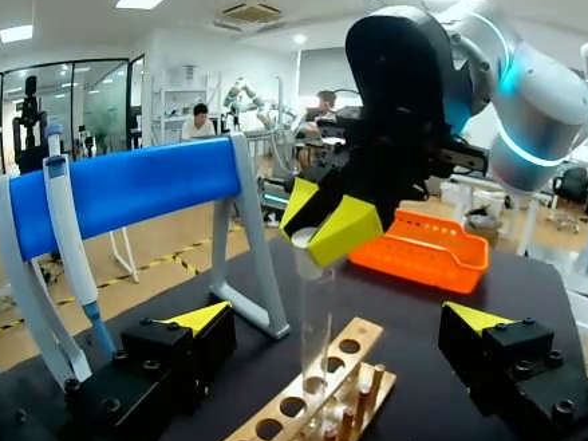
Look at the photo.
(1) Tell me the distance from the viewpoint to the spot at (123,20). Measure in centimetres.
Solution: 290.3 centimetres
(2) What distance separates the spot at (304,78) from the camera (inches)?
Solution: 230.5 inches
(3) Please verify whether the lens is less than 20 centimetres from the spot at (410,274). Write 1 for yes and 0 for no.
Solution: 0
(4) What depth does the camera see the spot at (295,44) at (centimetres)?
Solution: 518.5 centimetres
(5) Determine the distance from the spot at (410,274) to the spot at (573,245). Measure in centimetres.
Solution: 327.7 centimetres
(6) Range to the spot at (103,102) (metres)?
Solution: 4.376 metres
